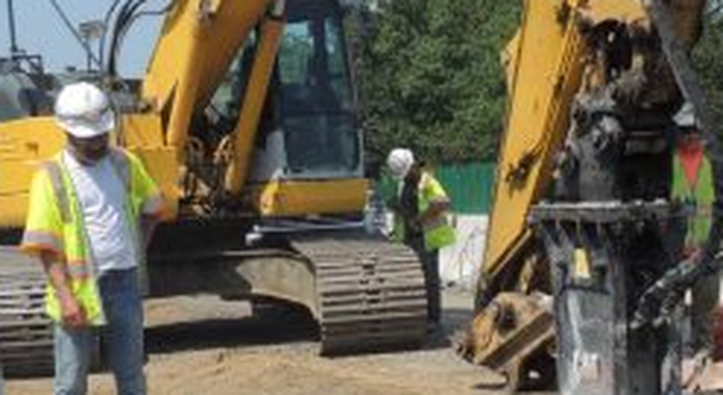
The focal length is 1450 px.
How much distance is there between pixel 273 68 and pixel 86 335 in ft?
18.4

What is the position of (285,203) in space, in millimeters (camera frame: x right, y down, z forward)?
(-629, 51, 12409)

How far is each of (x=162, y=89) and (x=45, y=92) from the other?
2209 mm

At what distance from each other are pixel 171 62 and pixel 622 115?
795 cm

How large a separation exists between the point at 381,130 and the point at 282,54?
42.0 meters

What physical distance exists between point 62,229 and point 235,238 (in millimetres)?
5762

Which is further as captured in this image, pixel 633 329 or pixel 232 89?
pixel 232 89

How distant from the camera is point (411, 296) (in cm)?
1162

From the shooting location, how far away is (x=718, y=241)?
4.31 metres

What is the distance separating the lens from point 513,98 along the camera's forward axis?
317 inches

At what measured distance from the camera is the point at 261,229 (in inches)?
500

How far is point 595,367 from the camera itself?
4.56m

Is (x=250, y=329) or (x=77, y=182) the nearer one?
(x=77, y=182)

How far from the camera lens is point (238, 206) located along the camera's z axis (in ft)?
41.4

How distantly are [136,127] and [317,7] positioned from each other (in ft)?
6.09

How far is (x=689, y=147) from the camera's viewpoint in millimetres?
9089

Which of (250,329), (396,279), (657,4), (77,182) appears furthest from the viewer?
(250,329)

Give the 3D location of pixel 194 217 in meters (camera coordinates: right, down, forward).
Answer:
(-1.37, 0.17, 12.40)

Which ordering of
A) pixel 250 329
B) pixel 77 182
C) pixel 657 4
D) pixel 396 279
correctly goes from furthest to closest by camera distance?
pixel 250 329 → pixel 396 279 → pixel 77 182 → pixel 657 4

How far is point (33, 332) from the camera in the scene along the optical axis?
448 inches

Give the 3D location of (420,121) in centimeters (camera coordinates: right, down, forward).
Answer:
(220, -285, 5457)

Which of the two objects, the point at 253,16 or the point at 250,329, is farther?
the point at 250,329

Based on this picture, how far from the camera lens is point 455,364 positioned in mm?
11067
